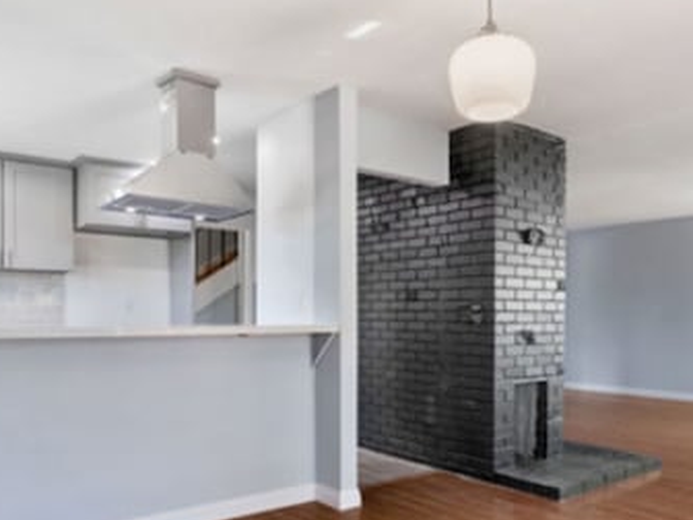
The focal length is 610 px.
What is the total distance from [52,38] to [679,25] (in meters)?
2.81

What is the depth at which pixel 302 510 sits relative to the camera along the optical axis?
10.9 feet

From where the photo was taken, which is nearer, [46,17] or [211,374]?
[46,17]

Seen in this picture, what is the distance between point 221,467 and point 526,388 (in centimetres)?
231

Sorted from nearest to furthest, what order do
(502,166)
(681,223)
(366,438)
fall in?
(502,166), (366,438), (681,223)

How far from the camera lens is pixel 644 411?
6730mm

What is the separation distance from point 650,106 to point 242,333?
111 inches

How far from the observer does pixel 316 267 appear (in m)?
3.66

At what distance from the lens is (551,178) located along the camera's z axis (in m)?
4.48

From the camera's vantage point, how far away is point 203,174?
10.9 ft

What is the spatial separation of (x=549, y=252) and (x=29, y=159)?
4.02 m

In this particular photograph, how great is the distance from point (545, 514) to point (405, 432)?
4.85 feet

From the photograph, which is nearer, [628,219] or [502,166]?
[502,166]

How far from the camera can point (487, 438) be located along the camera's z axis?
3935 millimetres

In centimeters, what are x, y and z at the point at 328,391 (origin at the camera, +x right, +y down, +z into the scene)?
(-10, 78, 353)

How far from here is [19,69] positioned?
129 inches

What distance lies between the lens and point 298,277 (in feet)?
12.5

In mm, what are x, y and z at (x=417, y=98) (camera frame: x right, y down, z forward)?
(427, -944, 3721)

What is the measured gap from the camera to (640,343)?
8.10 m

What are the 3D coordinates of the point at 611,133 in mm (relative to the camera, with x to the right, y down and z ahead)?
(1886, -884, 4388)

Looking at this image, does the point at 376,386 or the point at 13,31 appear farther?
the point at 376,386

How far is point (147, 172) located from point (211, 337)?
0.90m

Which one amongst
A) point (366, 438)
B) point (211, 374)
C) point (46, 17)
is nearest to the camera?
point (46, 17)
